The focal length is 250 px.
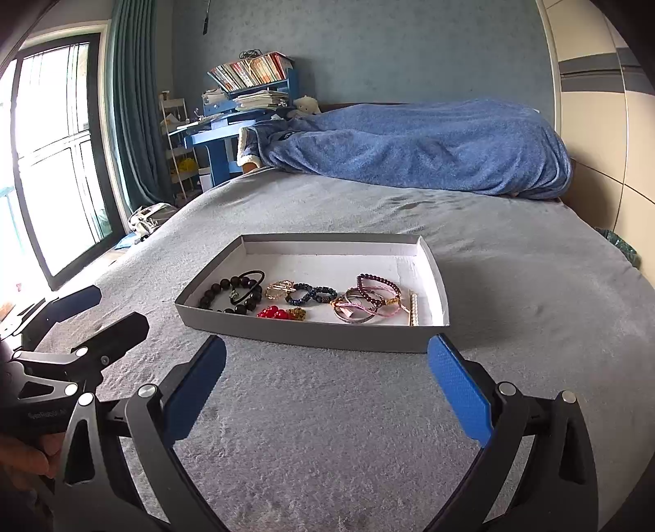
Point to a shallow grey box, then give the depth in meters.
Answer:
[311, 334], 0.227 meters

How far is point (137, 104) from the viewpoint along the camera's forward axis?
4.072ft

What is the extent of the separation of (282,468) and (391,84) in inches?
73.27

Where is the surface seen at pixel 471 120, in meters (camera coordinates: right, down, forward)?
(0.596, -0.601, 0.761)

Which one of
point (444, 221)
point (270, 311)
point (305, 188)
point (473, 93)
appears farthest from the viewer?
point (473, 93)

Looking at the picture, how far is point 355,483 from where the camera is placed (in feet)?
0.406

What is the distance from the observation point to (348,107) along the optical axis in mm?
1080

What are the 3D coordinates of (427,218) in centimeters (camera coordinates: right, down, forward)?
(22.3, -10.9, 51.0)

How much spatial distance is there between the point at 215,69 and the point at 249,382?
80.24 inches

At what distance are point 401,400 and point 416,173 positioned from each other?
0.814m

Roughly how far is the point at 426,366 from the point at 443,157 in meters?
0.817

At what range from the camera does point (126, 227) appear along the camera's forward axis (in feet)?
5.276

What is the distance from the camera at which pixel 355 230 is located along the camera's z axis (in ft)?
1.569

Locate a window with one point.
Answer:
(53,156)

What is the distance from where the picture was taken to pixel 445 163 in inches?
29.98

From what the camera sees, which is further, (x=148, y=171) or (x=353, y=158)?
(x=148, y=171)

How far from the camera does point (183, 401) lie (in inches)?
2.68

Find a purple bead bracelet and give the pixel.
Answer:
(377, 287)

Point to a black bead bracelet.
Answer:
(221, 293)

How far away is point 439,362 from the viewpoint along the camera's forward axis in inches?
3.89

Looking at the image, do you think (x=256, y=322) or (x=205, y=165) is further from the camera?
(x=205, y=165)
